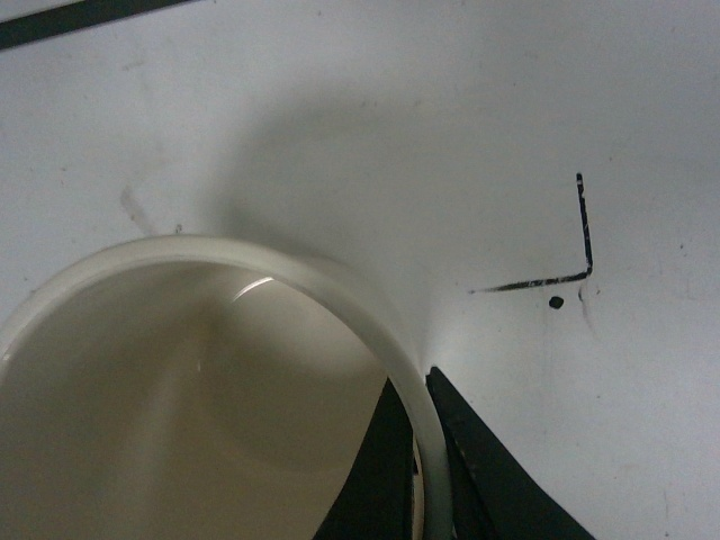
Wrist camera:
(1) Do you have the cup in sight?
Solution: yes
